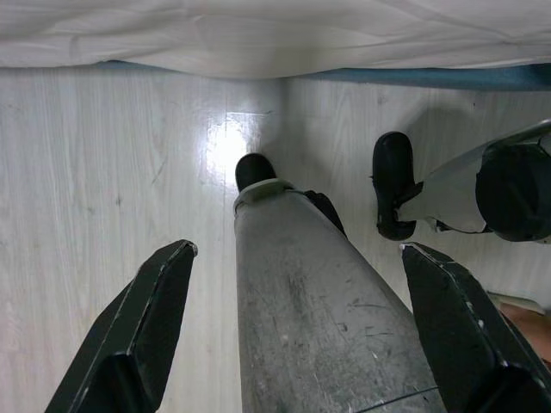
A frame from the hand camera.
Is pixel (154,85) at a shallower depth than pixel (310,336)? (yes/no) No
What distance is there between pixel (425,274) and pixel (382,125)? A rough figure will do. Roughly 0.53 m
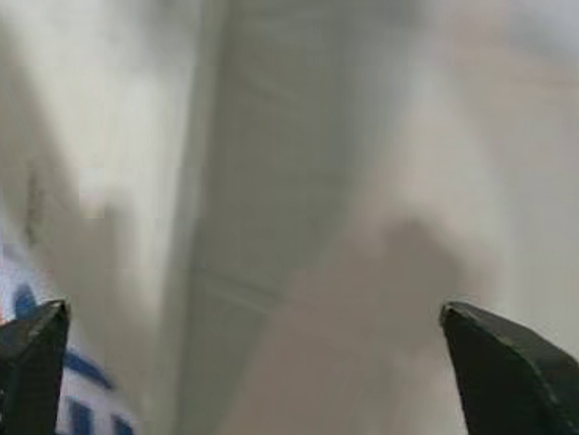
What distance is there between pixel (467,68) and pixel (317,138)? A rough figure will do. Roughly 0.04 m
